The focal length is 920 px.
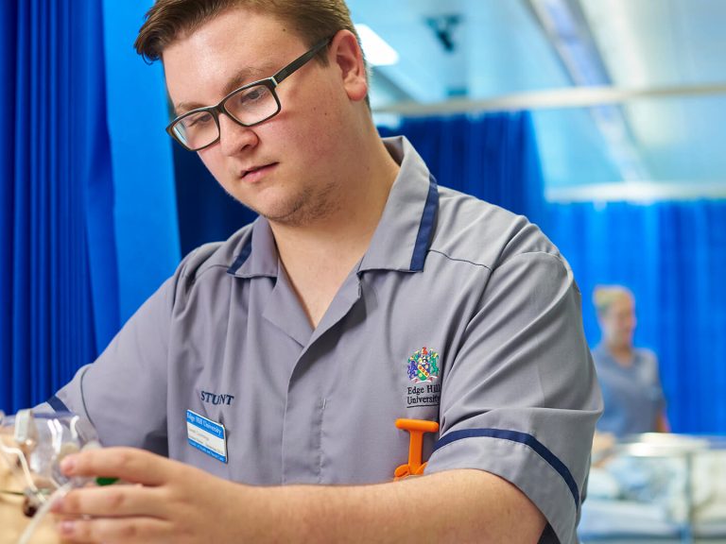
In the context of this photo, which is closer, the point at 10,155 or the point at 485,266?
the point at 485,266

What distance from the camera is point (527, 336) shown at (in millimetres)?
1067

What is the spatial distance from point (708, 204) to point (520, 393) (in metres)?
6.99

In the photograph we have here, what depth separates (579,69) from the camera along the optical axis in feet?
16.0

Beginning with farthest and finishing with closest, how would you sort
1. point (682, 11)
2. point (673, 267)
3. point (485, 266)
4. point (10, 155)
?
point (673, 267)
point (682, 11)
point (10, 155)
point (485, 266)

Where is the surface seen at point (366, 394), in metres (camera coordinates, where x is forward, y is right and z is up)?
(1.16, 0.00, -0.16)

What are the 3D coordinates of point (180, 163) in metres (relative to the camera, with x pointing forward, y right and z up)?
(2.45, -0.48, 0.29)

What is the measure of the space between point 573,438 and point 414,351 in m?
0.23

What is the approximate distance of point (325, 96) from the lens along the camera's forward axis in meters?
1.19

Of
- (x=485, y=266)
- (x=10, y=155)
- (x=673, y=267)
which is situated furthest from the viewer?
(x=673, y=267)

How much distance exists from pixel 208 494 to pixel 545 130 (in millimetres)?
5714

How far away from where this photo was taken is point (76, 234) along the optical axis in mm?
1602

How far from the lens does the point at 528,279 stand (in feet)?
3.68

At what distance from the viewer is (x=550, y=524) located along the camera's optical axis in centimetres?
100

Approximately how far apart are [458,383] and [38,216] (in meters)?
0.86

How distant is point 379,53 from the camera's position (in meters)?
4.61

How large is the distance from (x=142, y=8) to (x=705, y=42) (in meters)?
3.63

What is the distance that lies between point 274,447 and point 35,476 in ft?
1.37

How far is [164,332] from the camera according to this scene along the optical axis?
1.34 metres

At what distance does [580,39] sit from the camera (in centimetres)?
424

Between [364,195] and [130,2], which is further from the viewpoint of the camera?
[130,2]

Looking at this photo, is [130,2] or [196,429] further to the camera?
[130,2]

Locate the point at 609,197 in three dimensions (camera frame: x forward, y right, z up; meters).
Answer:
(7.71, 2.09, 0.63)
